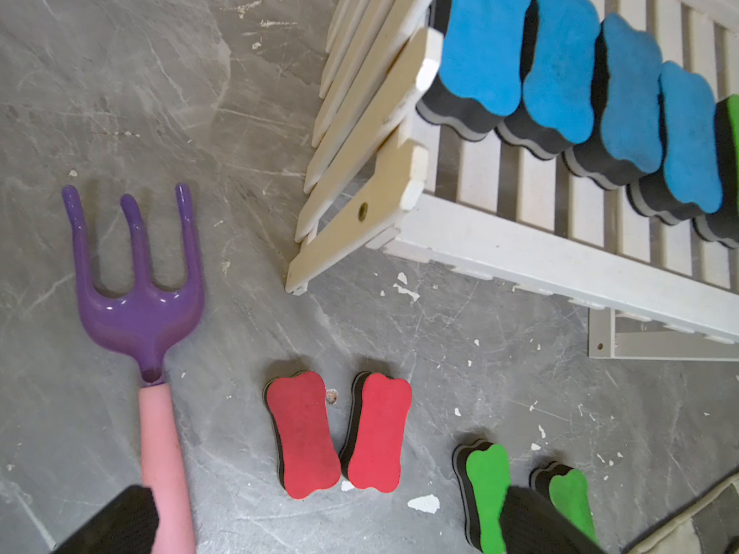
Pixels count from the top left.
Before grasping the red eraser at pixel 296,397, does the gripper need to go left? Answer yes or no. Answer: Yes.
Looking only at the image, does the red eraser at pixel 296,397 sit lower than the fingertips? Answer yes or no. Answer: No.
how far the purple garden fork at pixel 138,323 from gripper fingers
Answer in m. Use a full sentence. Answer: From the fingertips, the distance to the purple garden fork comes to 0.177 m.
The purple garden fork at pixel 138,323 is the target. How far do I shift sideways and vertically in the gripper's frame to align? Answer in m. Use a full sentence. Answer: The sideways and vertical offset from the gripper's axis to the purple garden fork at pixel 138,323 is 0.113 m left and 0.027 m down.
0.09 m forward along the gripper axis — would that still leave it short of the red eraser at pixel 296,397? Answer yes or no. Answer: Yes.
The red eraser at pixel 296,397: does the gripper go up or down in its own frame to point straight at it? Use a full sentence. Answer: In the gripper's own frame, the vertical direction toward the red eraser at pixel 296,397 is down.
